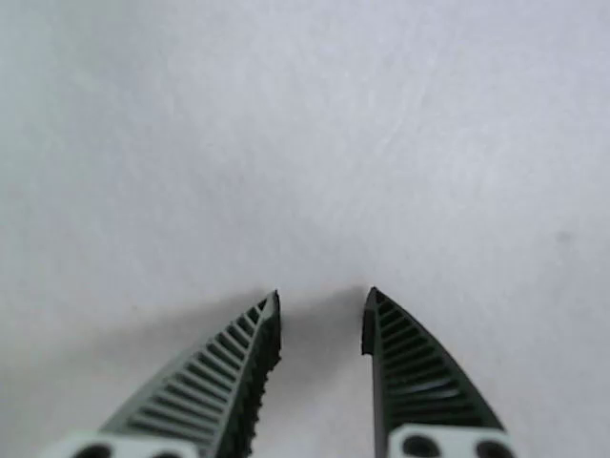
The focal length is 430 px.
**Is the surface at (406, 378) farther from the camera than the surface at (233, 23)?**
No

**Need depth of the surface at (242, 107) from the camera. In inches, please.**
5.1

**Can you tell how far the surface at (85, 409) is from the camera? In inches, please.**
4.6

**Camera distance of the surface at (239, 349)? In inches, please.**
4.0

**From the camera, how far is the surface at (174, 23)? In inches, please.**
5.0

